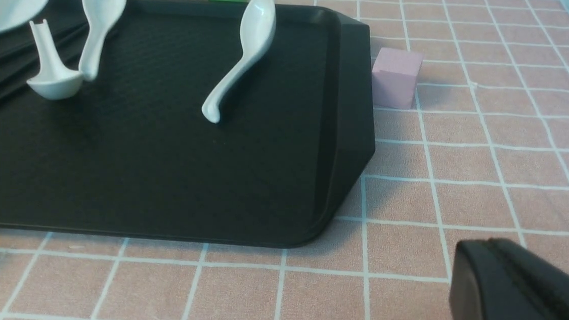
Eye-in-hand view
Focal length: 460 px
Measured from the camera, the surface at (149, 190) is 33.7 centimeters away.
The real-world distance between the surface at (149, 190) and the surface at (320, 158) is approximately 13.0 centimeters.
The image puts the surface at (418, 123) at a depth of 39.6 centimeters.
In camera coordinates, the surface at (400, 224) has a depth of 31.4 centimeters.
